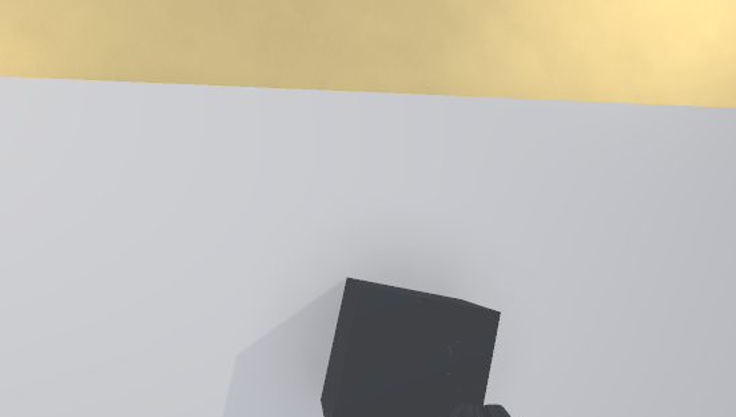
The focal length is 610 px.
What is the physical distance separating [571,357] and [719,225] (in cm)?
10.4

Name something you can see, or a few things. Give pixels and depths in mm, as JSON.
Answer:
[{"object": "cube", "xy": [404, 365], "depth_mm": 213}]

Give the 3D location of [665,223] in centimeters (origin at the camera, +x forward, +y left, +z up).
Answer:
(28.6, -14.8, -0.8)

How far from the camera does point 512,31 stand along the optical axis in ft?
0.930

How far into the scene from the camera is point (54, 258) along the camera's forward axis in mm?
252

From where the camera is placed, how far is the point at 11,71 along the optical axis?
0.841ft

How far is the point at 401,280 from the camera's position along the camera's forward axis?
0.880 ft

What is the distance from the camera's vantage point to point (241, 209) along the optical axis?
0.262 meters

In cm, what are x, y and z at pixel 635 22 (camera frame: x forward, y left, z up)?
(29.2, -13.4, 9.4)

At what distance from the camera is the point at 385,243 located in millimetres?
268

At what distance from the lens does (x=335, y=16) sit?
273mm

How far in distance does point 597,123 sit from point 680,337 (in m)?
0.114

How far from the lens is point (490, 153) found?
0.277 metres

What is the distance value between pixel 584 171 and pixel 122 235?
0.673ft
